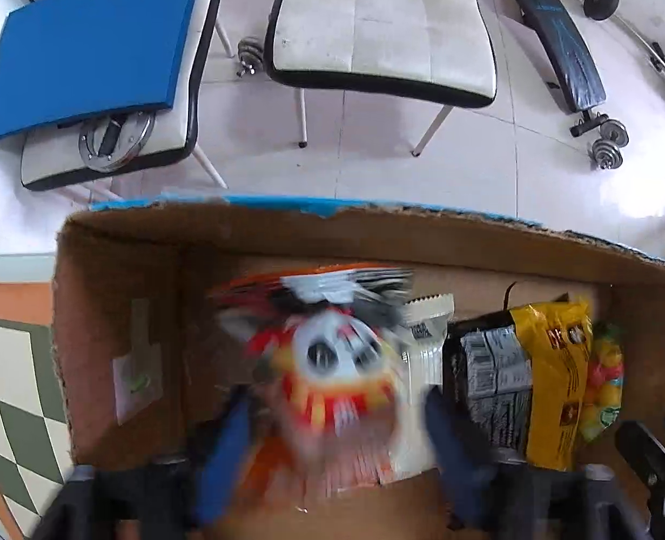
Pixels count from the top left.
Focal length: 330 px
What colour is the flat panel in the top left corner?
The flat panel in the top left corner is blue.

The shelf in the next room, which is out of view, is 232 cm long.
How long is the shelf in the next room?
232 cm long

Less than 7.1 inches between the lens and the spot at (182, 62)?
no

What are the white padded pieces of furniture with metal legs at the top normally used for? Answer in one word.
Sitting

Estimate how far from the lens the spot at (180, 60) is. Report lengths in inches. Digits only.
16.8

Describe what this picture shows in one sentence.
A gripper reaches over an open cardboard box holding several colourful snack-like packets, with padded seats and dumbbells on the tiled floor beyond it.

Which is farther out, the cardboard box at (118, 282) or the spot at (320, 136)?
spot at (320, 136)

